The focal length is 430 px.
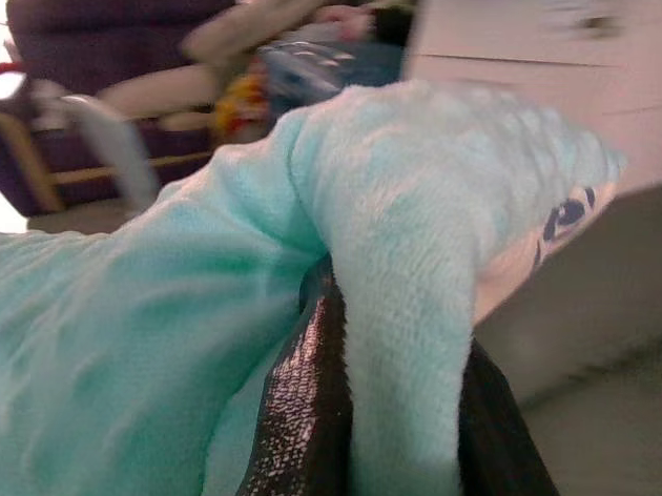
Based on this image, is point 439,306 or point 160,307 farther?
point 160,307

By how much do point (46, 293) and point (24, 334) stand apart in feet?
0.056

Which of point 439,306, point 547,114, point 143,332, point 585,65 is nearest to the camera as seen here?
point 439,306

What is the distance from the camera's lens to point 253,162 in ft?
0.374

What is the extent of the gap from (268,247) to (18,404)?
67 mm

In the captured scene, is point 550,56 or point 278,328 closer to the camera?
point 278,328

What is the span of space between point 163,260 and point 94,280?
1.9cm

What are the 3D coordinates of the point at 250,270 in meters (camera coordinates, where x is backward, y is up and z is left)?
(-0.106, -0.006, 0.020)

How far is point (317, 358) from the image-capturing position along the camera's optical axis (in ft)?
0.203

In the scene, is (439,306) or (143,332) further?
(143,332)

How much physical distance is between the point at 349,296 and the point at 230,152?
0.075 metres

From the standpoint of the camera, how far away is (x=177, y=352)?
0.298 feet

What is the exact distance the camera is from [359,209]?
0.067m

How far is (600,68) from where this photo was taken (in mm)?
490

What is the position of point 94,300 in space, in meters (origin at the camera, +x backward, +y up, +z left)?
(-0.101, -0.012, 0.056)

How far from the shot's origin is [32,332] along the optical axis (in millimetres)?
116

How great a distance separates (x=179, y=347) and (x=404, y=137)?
0.064 m

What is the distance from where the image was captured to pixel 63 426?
3.45 inches

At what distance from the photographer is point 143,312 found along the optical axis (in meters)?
0.097

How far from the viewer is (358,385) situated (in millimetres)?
61

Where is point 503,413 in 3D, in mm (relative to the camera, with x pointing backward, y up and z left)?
(-59, -23, -24)

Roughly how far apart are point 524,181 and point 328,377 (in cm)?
7.0

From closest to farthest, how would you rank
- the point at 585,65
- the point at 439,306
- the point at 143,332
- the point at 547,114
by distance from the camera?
the point at 439,306
the point at 143,332
the point at 547,114
the point at 585,65
